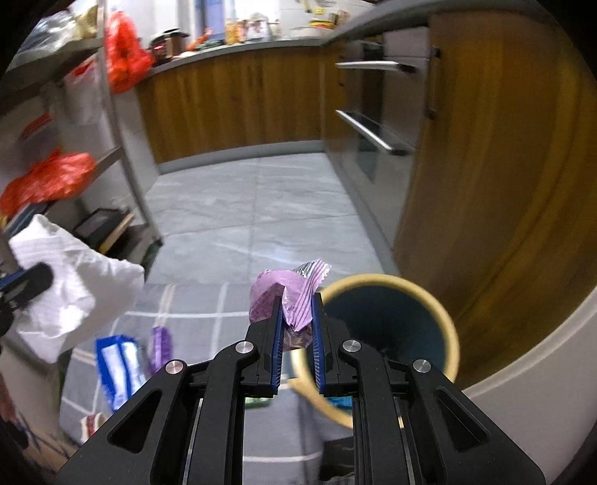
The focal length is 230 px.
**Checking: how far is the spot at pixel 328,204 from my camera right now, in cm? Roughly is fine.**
103 cm

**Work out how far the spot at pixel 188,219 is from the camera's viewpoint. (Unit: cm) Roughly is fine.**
100 cm

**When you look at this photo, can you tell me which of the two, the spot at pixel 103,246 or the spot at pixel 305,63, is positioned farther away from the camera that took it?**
the spot at pixel 305,63

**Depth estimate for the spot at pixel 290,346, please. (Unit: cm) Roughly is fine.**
12 cm

